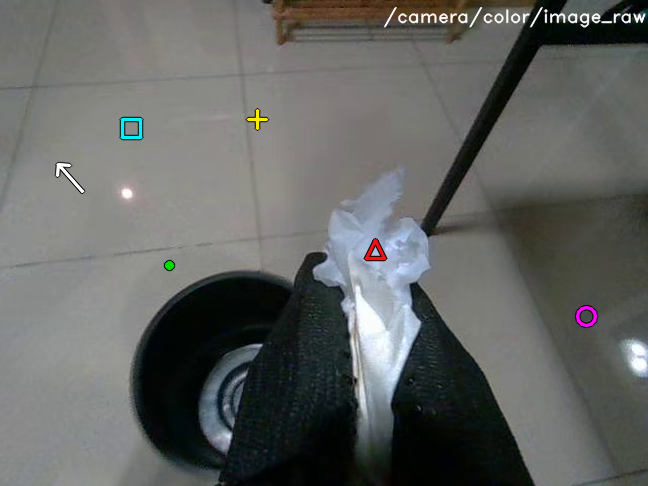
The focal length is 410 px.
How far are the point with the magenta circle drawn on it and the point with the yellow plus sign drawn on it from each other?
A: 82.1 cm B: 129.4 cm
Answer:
A
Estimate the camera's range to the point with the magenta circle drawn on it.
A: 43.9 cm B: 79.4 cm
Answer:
B
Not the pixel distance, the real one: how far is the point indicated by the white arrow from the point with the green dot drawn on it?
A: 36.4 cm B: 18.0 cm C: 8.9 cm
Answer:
A
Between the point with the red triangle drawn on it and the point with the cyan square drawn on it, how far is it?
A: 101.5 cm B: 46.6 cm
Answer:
A
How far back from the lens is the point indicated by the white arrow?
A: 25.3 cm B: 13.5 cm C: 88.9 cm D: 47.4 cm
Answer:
C
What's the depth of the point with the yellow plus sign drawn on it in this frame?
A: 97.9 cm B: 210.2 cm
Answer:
A
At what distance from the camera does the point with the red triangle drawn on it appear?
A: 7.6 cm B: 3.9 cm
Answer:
A
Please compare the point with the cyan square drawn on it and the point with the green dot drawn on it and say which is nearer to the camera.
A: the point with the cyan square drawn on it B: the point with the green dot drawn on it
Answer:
B
